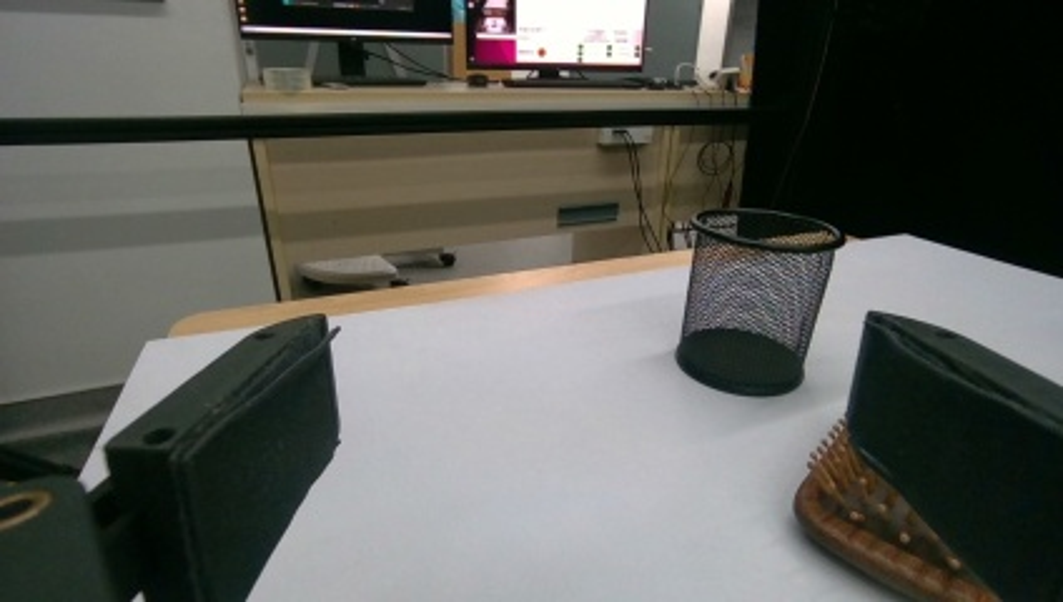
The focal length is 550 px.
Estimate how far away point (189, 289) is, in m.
1.301
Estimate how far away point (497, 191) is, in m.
1.550
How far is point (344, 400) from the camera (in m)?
0.326
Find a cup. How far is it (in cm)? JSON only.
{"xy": [763, 262], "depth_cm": 30.7}
